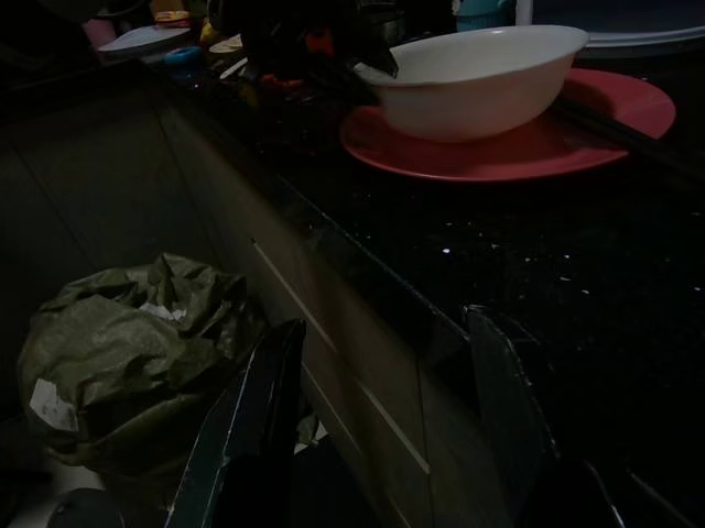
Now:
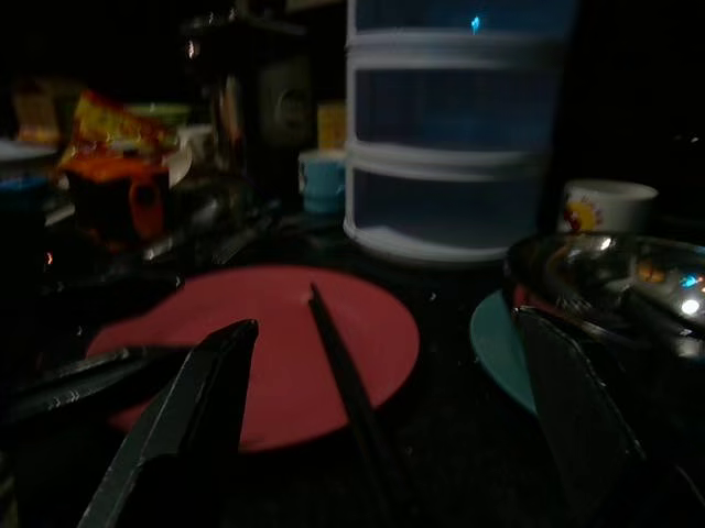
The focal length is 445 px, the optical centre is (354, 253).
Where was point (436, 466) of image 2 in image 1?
out of view
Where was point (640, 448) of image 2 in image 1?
on the gripper
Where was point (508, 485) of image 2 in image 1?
out of view
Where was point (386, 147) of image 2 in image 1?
out of view
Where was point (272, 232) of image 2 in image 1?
hidden
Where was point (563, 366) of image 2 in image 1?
on the gripper
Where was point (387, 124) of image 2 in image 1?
out of view
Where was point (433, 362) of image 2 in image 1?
[689, 117]
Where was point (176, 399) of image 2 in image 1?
on the gripper
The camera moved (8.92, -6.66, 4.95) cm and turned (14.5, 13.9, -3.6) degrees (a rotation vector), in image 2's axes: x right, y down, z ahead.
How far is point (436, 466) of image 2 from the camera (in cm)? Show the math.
Same point in image 1: out of view, so can't triangulate
Depth ≈ 20.8 cm
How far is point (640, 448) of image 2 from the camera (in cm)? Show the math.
Same point in image 1: it moves with the camera, so can't triangulate
Depth ≈ 6.5 cm
